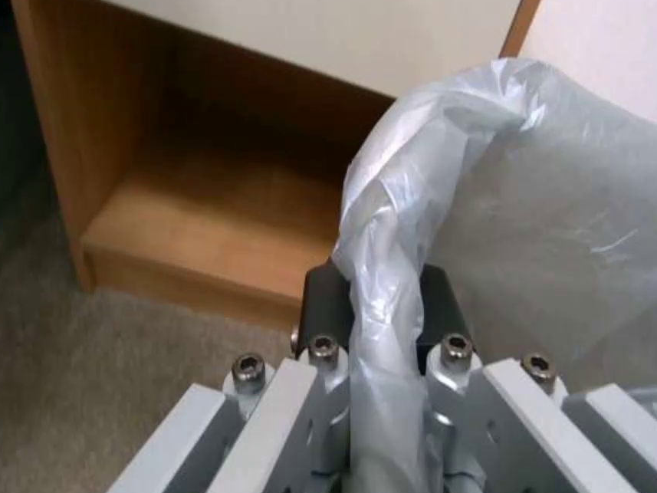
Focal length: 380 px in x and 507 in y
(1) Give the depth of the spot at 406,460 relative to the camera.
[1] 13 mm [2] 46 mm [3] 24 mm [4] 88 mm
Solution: [4]
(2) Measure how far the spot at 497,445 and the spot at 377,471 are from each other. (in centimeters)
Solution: 2.8 cm.
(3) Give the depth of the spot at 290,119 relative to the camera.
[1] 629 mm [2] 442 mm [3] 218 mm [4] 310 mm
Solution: [1]
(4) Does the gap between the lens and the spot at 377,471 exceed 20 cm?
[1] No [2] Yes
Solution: [1]
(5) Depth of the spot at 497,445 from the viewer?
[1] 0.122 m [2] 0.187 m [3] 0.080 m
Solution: [3]
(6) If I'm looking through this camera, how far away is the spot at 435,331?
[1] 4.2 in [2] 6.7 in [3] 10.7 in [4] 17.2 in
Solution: [1]
